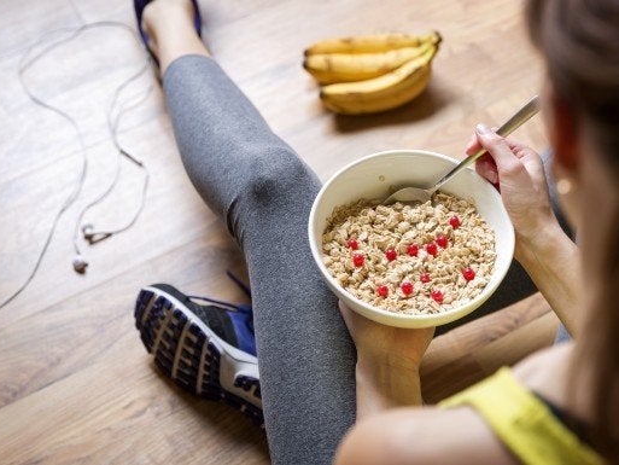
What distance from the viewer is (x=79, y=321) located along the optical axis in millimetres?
1232

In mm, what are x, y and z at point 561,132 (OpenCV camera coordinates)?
(159, -63, 462)

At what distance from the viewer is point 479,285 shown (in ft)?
2.91

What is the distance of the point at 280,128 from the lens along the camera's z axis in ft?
4.62

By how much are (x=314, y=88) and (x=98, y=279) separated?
0.57 m

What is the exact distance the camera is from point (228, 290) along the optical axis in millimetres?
1270

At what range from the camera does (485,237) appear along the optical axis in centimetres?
93

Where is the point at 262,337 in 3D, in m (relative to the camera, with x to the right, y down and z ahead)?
(-0.06, 0.14, 0.93)

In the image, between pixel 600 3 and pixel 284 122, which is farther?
pixel 284 122

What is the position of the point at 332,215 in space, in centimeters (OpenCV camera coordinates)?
(3, -2, 95)

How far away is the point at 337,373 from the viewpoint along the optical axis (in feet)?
2.86

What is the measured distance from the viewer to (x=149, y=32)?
1.39m

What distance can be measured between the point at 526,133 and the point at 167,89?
2.22ft

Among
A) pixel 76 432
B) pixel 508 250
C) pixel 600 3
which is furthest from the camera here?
pixel 76 432

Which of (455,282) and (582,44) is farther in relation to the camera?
(455,282)

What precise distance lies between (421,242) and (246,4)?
0.82m

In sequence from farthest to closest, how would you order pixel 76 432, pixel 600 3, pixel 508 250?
pixel 76 432 > pixel 508 250 > pixel 600 3

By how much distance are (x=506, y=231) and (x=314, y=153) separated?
555 mm

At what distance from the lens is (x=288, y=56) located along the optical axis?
4.86 ft

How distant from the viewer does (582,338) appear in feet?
1.53

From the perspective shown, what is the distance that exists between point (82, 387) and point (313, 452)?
20.5 inches

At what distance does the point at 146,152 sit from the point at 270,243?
53 centimetres
